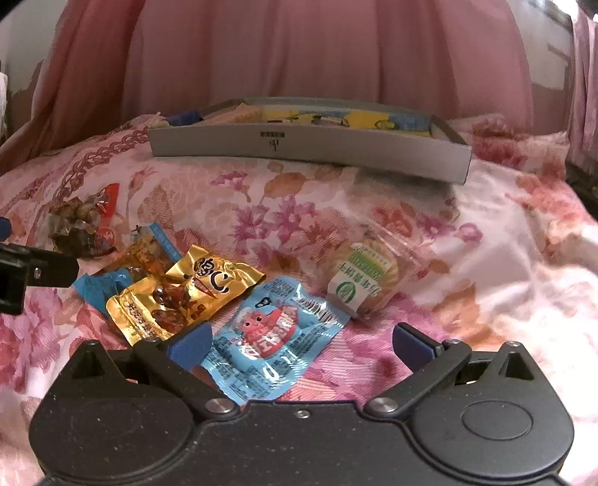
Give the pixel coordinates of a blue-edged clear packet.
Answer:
(138, 262)

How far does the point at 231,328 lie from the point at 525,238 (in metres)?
0.26

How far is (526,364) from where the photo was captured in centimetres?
6.6

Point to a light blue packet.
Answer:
(273,337)

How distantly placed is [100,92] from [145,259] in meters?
0.59

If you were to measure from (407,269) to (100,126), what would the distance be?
2.490ft

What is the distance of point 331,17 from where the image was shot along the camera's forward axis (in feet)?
1.31

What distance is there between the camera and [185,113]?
0.34m

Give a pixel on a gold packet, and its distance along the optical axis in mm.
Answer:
[179, 295], 172 mm

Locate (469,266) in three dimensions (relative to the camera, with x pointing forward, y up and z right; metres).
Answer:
(0.192, -0.007, 0.131)

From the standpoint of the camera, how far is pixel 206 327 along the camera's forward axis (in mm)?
119

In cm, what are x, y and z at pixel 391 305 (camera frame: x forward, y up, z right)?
(19.4, -3.5, 6.5)

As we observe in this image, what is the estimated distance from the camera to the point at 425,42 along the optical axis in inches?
16.10

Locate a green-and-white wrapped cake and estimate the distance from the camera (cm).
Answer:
(364, 277), 17.8 cm

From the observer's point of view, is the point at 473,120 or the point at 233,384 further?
the point at 473,120

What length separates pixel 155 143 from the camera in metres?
0.28

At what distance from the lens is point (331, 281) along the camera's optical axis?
186 mm

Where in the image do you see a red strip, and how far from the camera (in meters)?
[82, 221], 0.211 meters

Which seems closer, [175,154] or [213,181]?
[213,181]

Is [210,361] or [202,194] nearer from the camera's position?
[210,361]

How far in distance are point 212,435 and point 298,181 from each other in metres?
0.21

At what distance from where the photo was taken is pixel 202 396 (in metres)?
0.06

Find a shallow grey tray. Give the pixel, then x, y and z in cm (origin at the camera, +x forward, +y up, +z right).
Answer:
(307,150), at (24.3, 9.8, 0.5)
